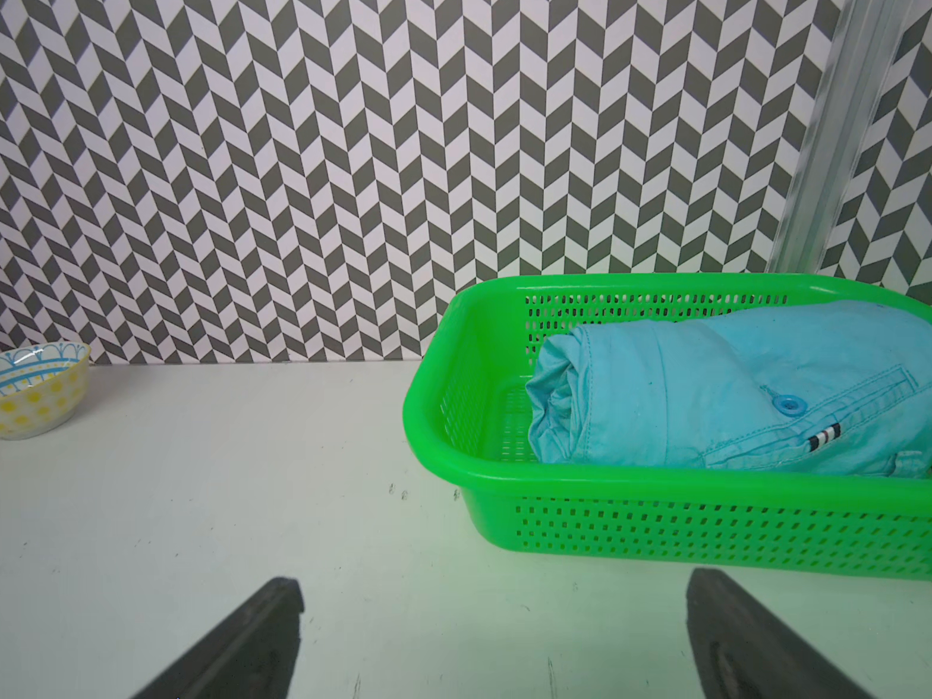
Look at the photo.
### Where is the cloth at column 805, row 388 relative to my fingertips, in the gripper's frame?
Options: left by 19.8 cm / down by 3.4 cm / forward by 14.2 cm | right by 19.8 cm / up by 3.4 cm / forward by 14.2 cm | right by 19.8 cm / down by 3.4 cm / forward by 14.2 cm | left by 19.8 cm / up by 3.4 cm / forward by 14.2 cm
right by 19.8 cm / down by 3.4 cm / forward by 14.2 cm

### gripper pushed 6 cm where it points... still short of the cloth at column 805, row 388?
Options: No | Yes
Yes

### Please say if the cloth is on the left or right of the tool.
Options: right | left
right

